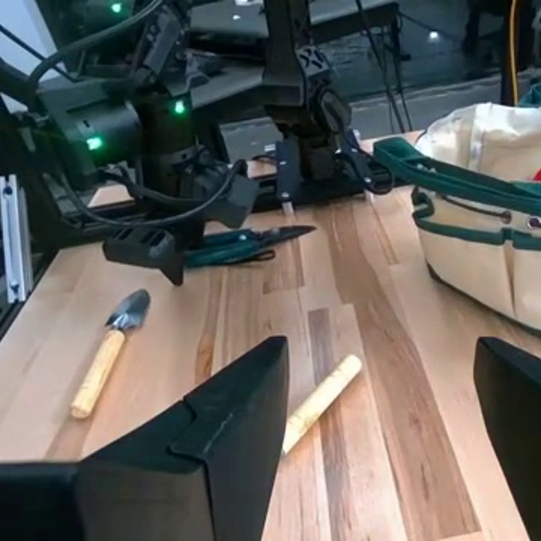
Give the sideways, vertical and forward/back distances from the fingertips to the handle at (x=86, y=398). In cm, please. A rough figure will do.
Left 22 cm; down 18 cm; forward 24 cm.

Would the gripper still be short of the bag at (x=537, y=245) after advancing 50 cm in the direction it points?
Nope.

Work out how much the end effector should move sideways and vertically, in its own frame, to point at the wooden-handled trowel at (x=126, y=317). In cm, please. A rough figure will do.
Left 23 cm; down 16 cm.

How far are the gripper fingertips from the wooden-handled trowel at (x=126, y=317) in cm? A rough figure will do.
44 cm.

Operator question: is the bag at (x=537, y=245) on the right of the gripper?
Yep.

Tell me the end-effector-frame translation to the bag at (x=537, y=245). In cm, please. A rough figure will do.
Right 12 cm; down 5 cm; forward 23 cm.

